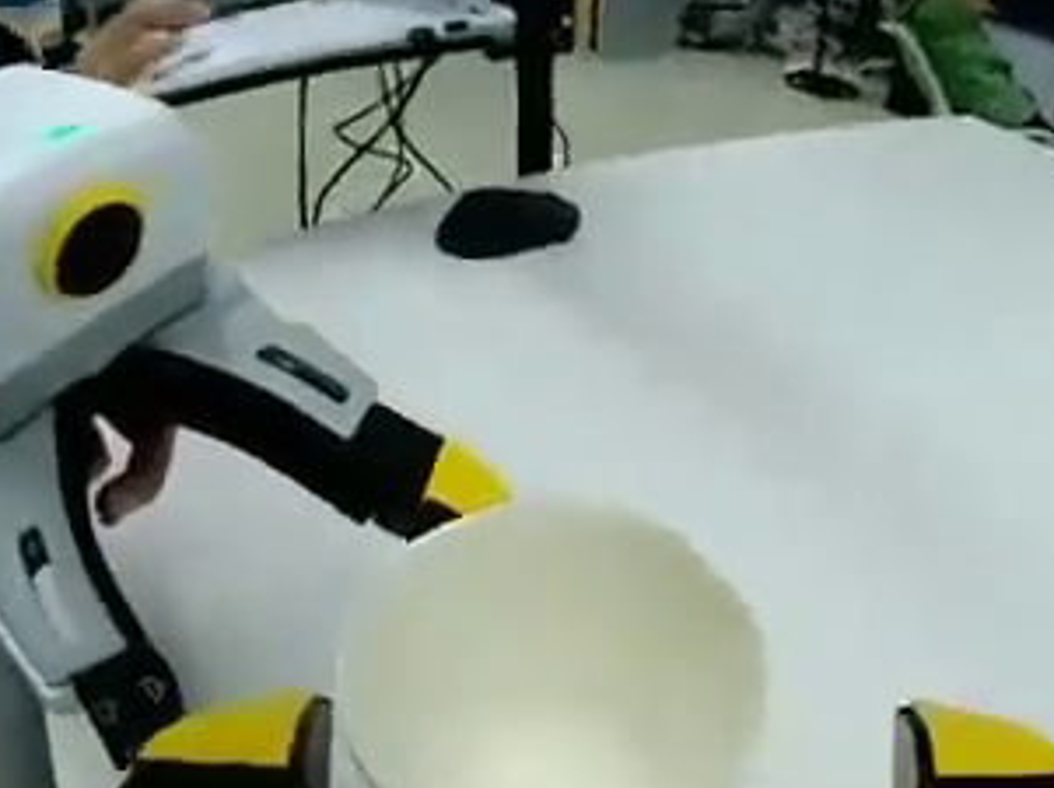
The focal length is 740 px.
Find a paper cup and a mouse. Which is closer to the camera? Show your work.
Paper cup: at (551, 688), depth ≈ 12.3 cm
Mouse: at (488, 222), depth ≈ 50.8 cm
Depths: 12.3 < 50.8
Closer: paper cup
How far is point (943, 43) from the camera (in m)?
1.775
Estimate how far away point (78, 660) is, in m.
0.117
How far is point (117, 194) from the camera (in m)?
0.119
